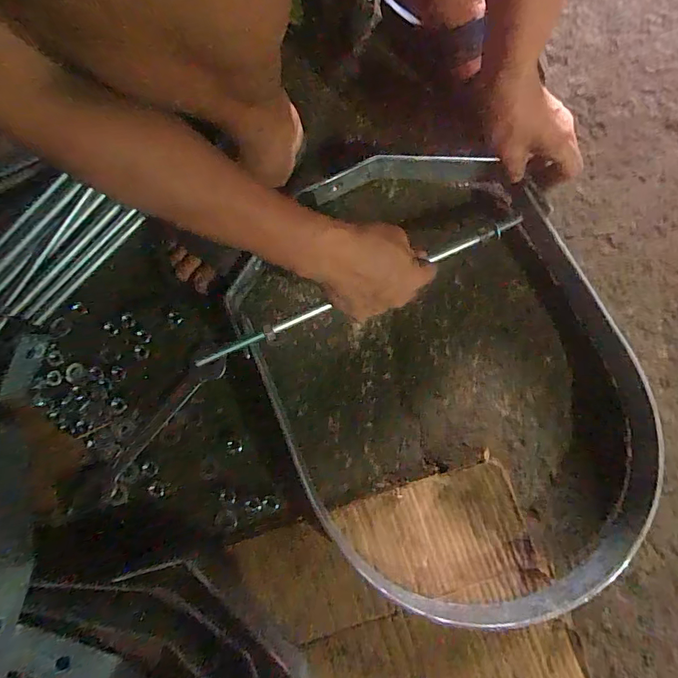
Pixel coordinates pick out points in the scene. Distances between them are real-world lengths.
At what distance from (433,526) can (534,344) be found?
0.24 metres

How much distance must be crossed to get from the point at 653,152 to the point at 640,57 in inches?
5.72

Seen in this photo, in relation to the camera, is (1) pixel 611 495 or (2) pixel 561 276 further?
(2) pixel 561 276

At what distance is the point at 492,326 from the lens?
512 mm

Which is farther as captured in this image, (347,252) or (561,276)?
(561,276)

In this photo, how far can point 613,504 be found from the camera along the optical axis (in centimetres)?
46.2

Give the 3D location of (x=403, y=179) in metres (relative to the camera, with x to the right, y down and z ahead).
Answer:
(0.084, -0.210, 0.545)

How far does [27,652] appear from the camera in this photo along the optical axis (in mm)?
415

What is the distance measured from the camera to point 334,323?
516 mm

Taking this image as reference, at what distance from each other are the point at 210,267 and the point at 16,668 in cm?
44.4

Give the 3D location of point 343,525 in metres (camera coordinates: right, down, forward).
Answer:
(0.005, 0.207, 0.465)

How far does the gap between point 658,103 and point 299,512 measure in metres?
0.69

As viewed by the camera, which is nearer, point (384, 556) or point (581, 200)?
point (384, 556)

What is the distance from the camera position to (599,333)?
0.50 metres

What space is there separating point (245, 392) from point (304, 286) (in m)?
0.15

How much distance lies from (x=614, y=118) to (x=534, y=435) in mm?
431

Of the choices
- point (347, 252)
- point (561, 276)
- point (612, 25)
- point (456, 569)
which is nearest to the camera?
point (347, 252)

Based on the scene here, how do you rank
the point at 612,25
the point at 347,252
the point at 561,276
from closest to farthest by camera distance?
the point at 347,252 → the point at 561,276 → the point at 612,25

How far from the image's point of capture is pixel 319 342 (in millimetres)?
513

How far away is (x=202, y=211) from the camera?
1.106 ft

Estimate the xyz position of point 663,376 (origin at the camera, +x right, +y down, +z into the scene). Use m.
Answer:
(0.378, 0.044, 0.486)

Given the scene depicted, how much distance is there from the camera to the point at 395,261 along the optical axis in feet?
1.31

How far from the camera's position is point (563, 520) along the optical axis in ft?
1.52
